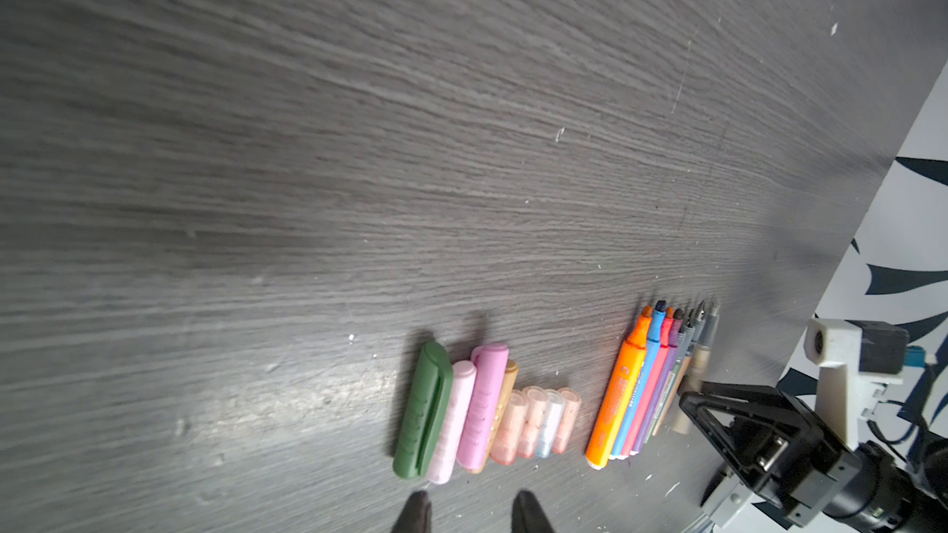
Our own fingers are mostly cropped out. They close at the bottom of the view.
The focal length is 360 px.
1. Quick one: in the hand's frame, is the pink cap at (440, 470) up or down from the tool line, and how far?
5.1 centimetres down
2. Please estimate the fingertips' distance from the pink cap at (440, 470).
around 7.9 centimetres
